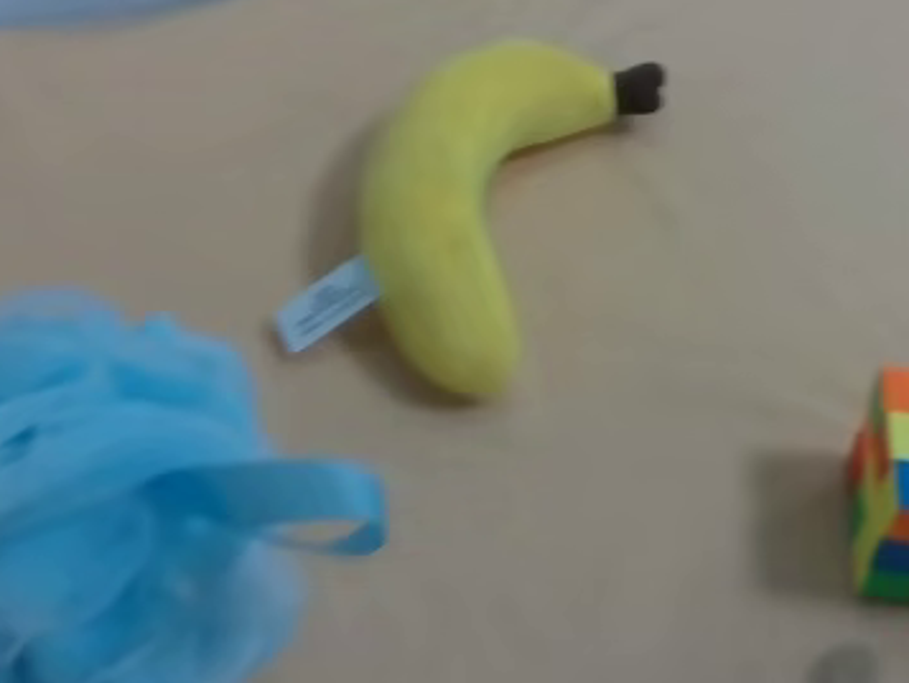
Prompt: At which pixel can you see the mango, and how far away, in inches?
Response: Not in frame.

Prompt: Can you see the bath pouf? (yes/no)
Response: Yes.

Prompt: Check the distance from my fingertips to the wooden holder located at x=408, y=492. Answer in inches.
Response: Can't see any wooden holder.

